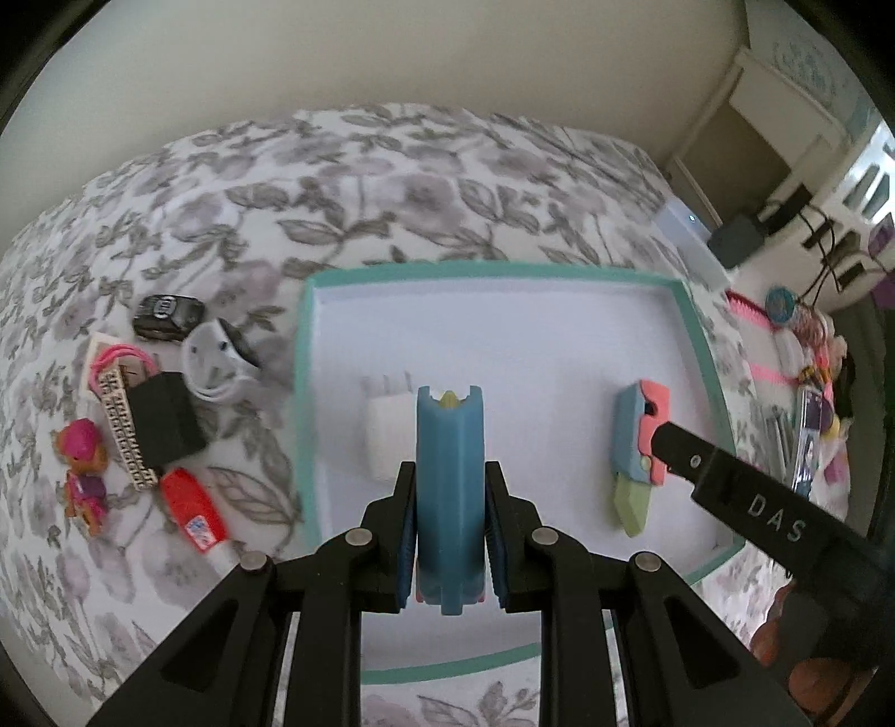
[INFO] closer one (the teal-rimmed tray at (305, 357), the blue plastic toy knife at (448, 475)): The blue plastic toy knife
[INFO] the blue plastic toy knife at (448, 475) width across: 19 millimetres
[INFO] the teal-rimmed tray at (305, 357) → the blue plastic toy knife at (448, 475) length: 124 millimetres
